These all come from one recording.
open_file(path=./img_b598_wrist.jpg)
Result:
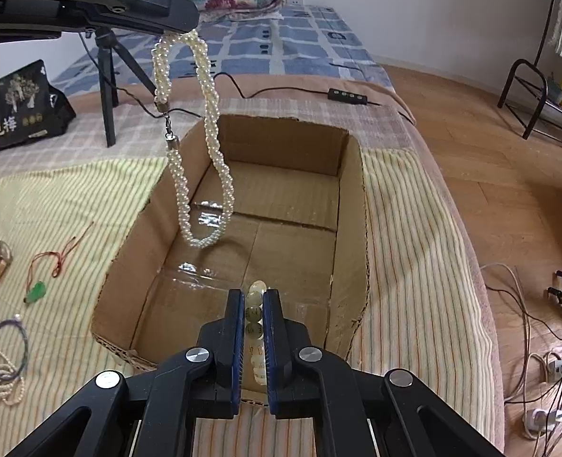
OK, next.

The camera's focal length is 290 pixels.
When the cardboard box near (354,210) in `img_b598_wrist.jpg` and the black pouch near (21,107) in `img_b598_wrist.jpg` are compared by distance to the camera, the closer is the cardboard box.
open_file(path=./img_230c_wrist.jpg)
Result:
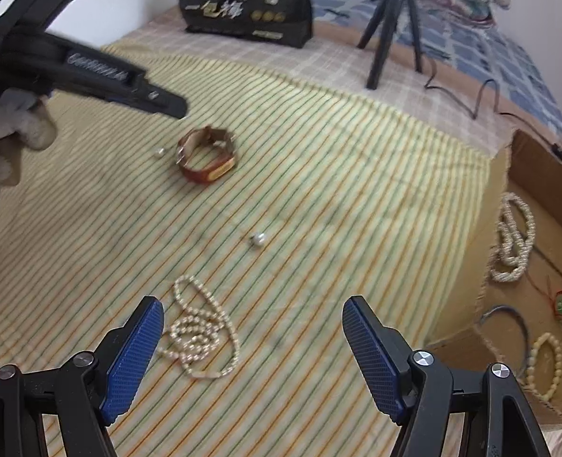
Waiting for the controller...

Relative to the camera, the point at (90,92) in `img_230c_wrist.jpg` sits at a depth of 123 mm.
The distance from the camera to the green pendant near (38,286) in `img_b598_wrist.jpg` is 225 mm.
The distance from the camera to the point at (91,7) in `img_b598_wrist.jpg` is 83 mm.
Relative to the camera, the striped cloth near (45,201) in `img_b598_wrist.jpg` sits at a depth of 297 mm.
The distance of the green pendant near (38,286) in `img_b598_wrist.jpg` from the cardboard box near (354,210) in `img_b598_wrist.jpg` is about 328 mm.
